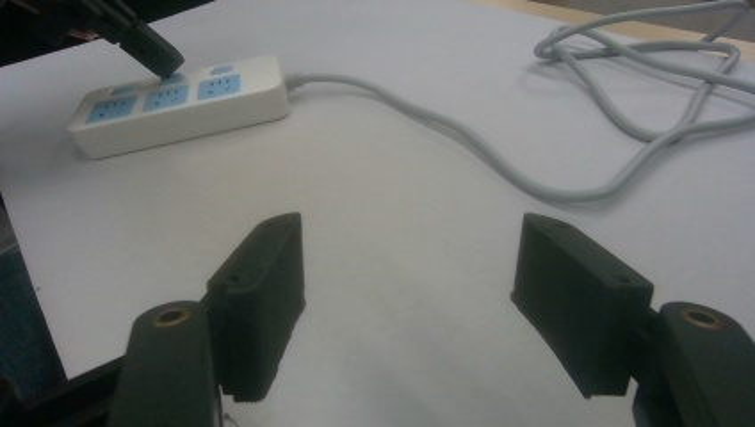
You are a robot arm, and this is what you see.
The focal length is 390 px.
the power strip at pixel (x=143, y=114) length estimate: 16.1 cm
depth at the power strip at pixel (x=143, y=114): 29.0 cm
